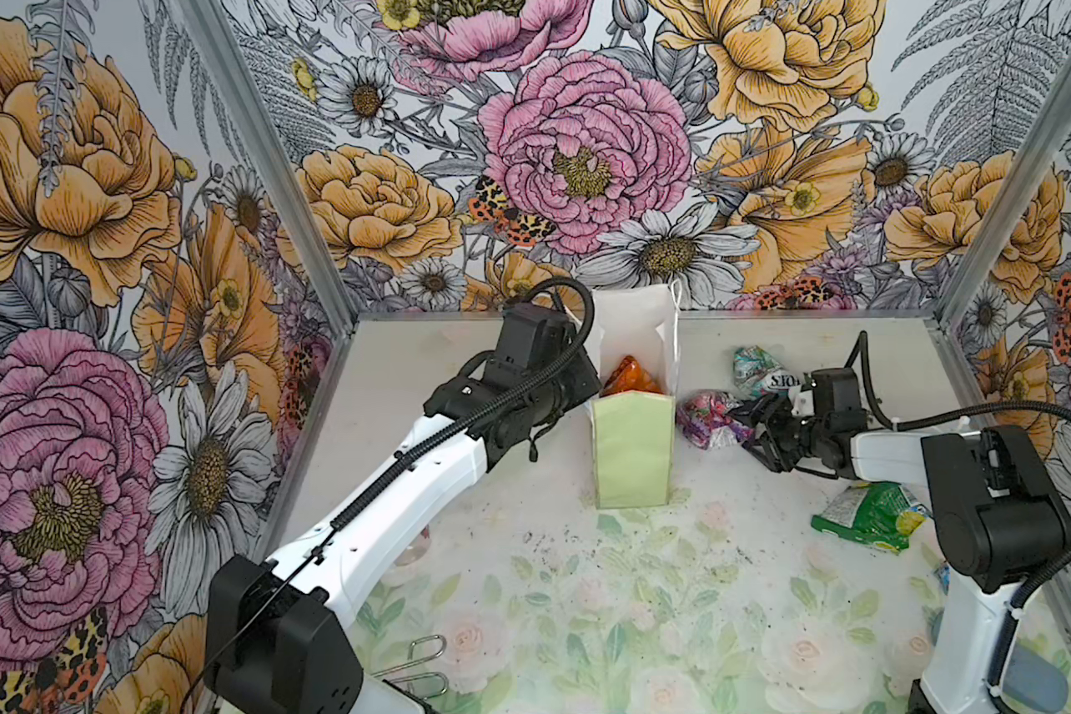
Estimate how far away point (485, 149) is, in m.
1.01
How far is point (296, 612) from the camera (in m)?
0.42
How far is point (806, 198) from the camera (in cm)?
108.4
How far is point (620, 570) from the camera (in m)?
0.91
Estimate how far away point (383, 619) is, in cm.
86.9
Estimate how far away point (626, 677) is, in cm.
82.1
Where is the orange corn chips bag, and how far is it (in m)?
(629, 375), 0.990 m
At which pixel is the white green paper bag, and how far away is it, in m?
(635, 432), 0.810 m
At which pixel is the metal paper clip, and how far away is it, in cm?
(394, 671), 82.6 cm
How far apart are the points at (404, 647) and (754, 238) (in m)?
0.86
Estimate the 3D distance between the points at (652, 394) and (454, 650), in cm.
43.4
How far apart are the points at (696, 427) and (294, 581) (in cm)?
66.7
